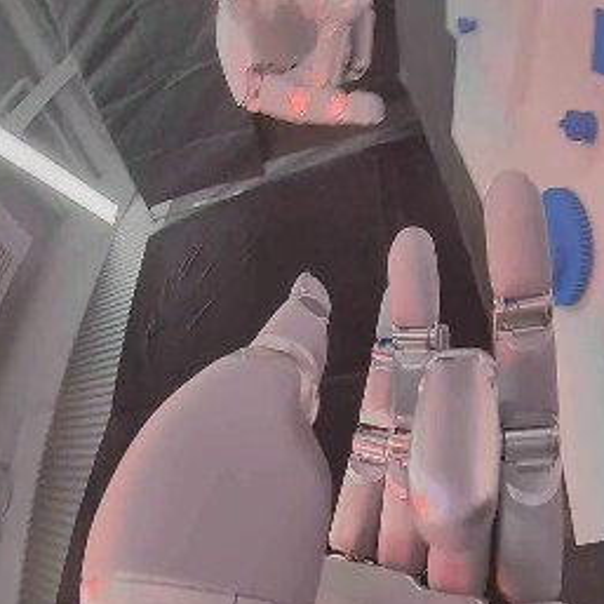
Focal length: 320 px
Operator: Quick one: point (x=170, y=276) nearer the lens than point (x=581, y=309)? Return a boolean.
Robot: false
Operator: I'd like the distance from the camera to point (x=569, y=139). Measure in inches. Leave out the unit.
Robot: 5.0
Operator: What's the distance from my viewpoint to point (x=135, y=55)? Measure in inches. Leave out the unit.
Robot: 41.3
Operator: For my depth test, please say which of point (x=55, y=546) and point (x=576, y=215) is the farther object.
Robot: point (x=55, y=546)
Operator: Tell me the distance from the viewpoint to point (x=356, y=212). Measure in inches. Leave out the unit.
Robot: 39.9
